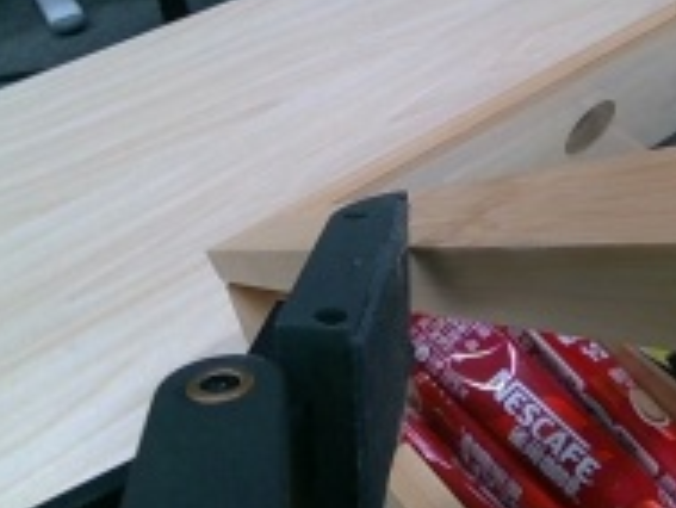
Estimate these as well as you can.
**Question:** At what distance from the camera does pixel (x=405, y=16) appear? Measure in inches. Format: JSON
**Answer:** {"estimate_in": 19.1}

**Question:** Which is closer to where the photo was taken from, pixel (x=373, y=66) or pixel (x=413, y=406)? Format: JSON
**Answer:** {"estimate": "pixel (x=413, y=406)"}

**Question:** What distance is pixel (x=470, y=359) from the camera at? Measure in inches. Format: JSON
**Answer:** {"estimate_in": 8.6}

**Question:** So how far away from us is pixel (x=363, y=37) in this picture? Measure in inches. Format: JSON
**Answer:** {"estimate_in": 18.7}

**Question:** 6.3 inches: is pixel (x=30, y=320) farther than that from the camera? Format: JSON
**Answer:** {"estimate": true}

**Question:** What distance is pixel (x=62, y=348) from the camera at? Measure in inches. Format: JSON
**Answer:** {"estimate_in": 13.7}

